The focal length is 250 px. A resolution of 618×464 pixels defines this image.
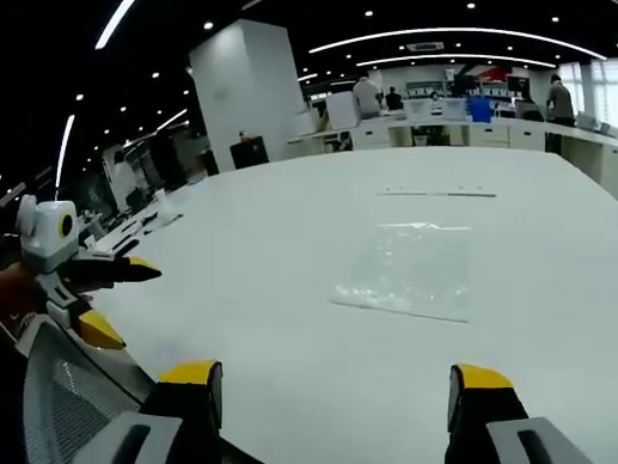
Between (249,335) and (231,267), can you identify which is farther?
(231,267)

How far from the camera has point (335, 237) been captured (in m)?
0.460

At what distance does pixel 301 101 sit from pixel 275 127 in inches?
23.46

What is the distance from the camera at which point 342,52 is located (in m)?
4.511

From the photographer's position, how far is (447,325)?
22.6 centimetres

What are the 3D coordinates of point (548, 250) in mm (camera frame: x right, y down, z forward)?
(367, 24, 259)

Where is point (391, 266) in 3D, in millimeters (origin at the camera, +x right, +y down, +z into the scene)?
(117, 49, 345)

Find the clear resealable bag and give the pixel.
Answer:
(410, 273)

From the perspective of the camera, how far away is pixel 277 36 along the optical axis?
2400 mm

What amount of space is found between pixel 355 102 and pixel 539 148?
5.995 feet

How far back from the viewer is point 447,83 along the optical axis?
4149 millimetres

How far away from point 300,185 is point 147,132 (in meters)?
5.516

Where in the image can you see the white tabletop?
(548, 333)

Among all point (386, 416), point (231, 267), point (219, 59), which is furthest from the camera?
point (219, 59)

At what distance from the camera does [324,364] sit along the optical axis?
23.0cm

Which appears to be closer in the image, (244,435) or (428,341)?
(244,435)

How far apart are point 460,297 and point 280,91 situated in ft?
9.625

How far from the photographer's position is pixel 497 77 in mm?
3663

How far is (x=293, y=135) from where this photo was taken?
2743mm
